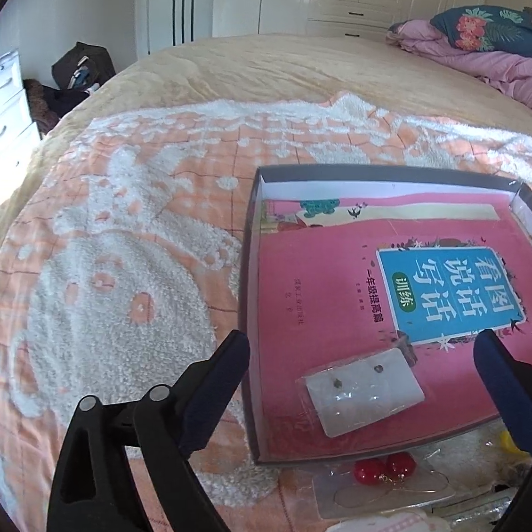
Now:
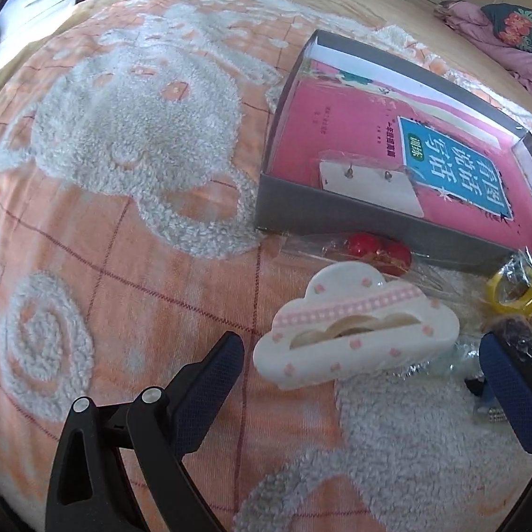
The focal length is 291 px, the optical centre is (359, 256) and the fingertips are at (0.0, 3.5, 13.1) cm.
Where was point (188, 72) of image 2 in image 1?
[145, 277]
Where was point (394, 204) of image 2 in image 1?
[393, 400]
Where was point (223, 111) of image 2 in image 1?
[194, 327]
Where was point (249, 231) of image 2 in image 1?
[265, 472]
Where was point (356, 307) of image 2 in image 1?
out of view
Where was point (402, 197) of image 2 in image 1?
[400, 386]
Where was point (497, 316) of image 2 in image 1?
[512, 463]
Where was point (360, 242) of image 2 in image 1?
[364, 469]
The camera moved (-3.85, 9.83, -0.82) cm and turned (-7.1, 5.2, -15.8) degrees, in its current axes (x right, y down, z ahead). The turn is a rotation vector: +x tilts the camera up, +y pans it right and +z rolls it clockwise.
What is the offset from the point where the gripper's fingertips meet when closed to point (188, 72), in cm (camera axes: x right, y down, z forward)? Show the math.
Same point in image 1: (145, 277)
Lens distortion: too large to triangulate
Depth by eye ≈ 17.4 cm
Right of the camera ≈ -14.2 cm
Down from the camera ≈ -15.3 cm
From the fingertips = (right, down, depth) - fingertips = (-14.2, -15.3, 17.4) - (0.0, 3.5, 13.1) = (-14.2, -18.8, 4.3) cm
Would closing now pinch that exact spot? no
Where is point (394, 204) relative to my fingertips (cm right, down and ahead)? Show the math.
Same point in image 1: (393, 400)
Lens distortion: too large to triangulate
Depth by eye ≈ 17.7 cm
Right of the camera = (x - centre x) · depth / focal length = (394 - 359) · 17.7 / 291 = 2.1 cm
Down from the camera = (y - centre y) · depth / focal length = (204 - 256) · 17.7 / 291 = -3.2 cm
From the fingertips = (right, down, depth) - fingertips = (2.1, -3.2, 17.7) - (0.0, 3.5, 13.1) = (2.1, -6.7, 4.6) cm
Would closing now pinch that exact spot? no
